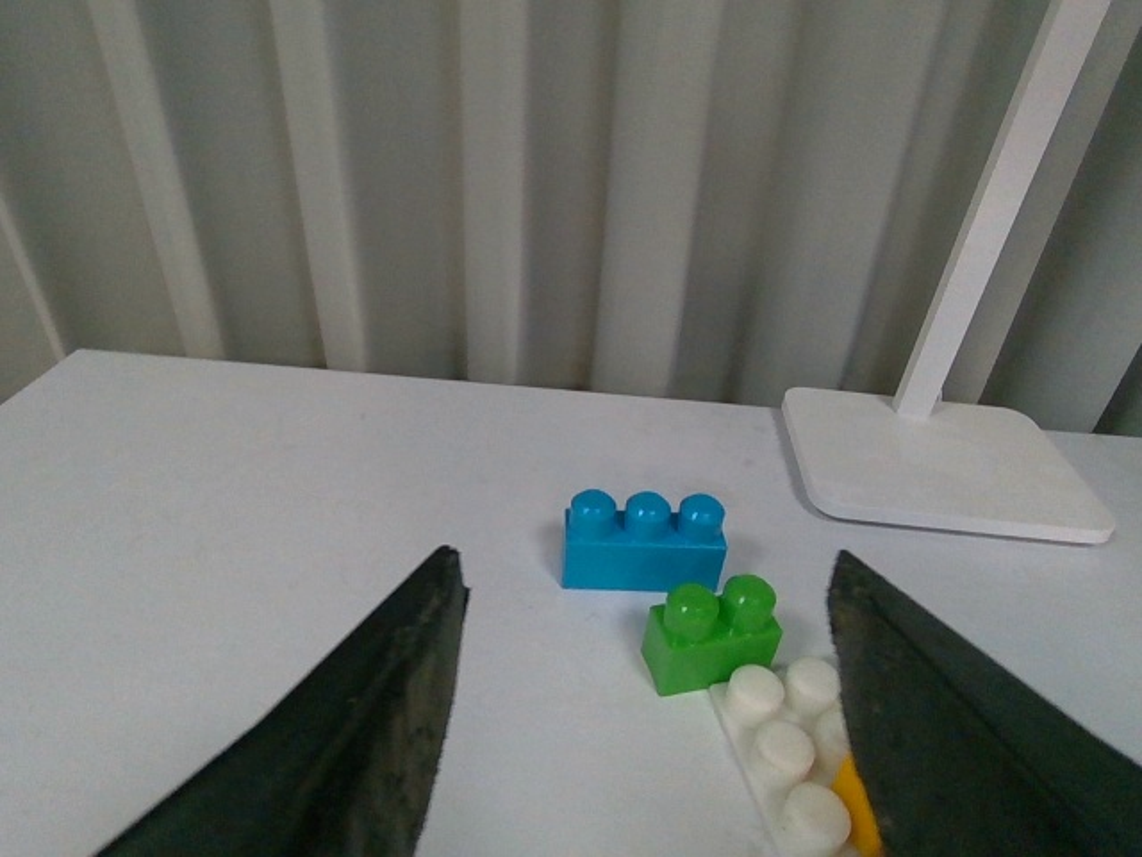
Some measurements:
Question: Does the green plastic brick measure less than 3 cm from side to side?
A) Yes B) No
Answer: B

Question: Along the viewing direction, how far away is the green plastic brick?
A) 35.1 cm B) 16.7 cm
Answer: A

